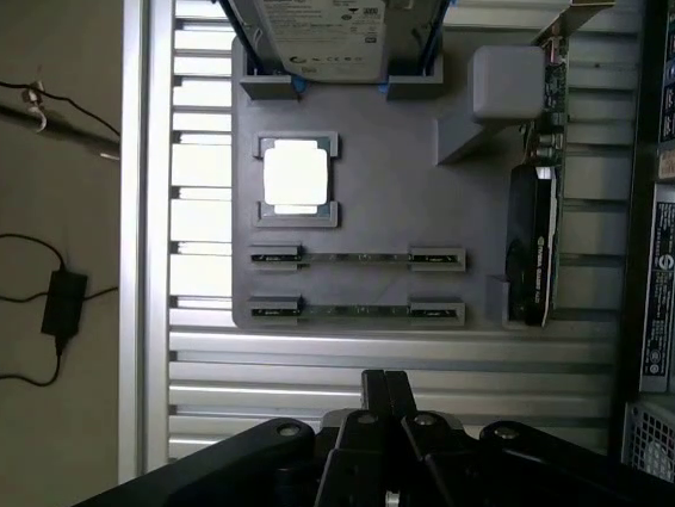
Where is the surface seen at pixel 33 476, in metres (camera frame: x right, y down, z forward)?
(-0.820, 0.603, 1.277)

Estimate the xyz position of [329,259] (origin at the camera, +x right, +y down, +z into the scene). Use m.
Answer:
(-0.005, 0.004, 0.324)

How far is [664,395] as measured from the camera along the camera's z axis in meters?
0.31

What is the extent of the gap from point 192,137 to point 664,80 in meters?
0.33

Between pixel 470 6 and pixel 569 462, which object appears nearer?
pixel 569 462

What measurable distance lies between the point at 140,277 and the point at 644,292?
0.35 meters

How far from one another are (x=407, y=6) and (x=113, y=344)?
1244 mm

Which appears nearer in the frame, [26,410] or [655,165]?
[655,165]

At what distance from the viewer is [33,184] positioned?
4.006 feet

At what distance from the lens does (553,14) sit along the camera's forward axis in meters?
0.32

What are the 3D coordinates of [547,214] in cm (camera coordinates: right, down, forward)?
(11.3, -2.1, 24.9)

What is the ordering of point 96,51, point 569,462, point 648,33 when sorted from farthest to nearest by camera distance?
point 96,51, point 648,33, point 569,462

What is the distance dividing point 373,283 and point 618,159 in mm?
195

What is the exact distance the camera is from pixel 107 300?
48.28 inches

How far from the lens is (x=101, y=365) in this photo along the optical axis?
1241 millimetres

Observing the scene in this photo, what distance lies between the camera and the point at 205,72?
0.34 metres

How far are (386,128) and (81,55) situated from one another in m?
1.21

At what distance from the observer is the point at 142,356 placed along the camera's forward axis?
0.35 metres

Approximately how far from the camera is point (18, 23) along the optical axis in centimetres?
122.6

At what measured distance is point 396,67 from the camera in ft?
0.95

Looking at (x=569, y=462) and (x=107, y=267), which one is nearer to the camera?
(x=569, y=462)

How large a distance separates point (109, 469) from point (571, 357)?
1.31 m

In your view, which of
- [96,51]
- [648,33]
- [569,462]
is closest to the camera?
[569,462]
